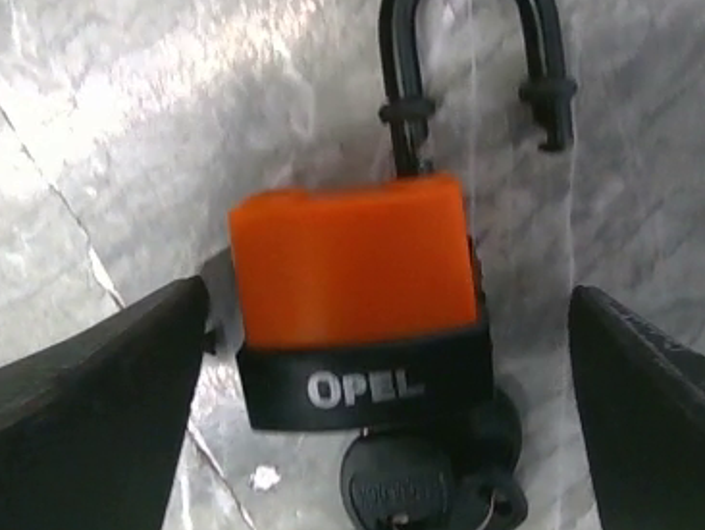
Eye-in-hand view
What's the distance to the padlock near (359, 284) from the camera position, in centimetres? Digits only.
13.2
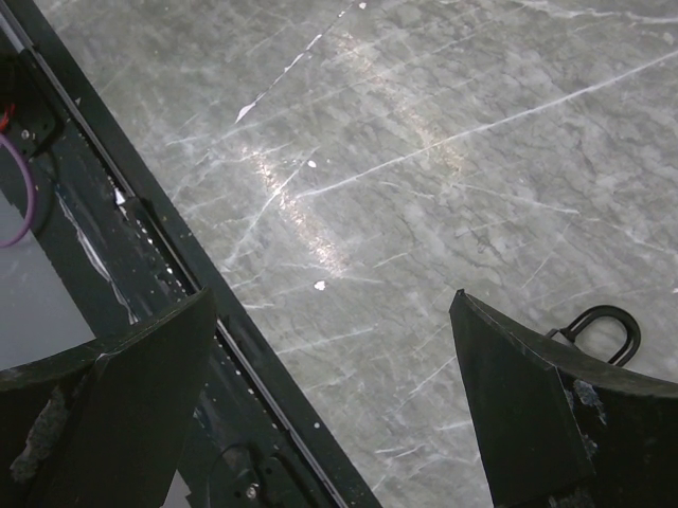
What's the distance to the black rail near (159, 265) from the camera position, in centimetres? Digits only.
41.2
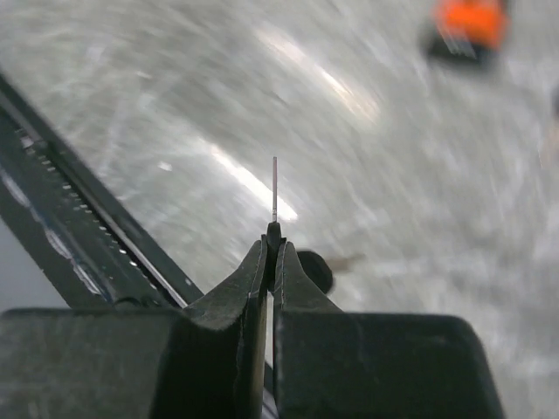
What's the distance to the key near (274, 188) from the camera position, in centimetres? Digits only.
32.5
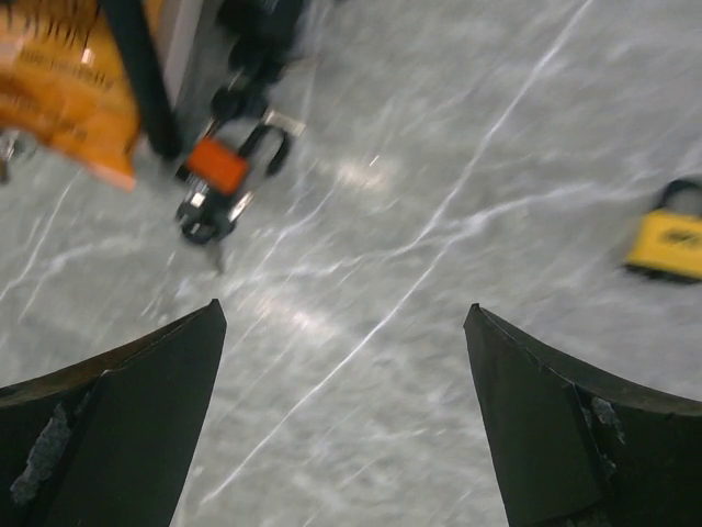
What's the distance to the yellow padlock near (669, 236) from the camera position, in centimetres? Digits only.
26.7
